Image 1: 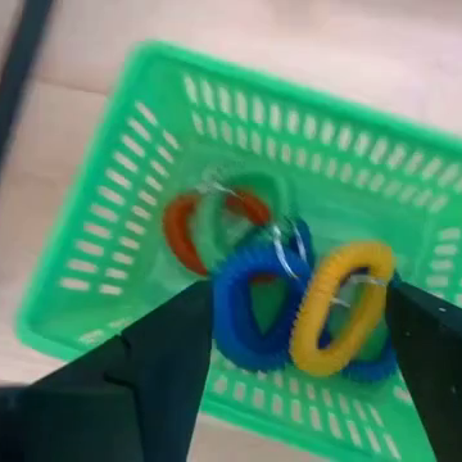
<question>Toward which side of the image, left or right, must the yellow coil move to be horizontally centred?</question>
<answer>Left</answer>
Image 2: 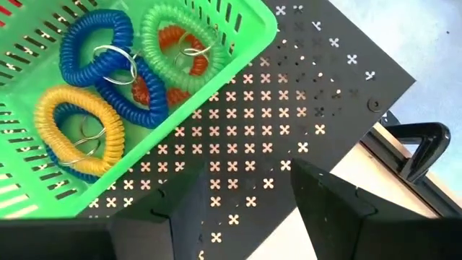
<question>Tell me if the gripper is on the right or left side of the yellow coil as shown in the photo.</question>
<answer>Right</answer>
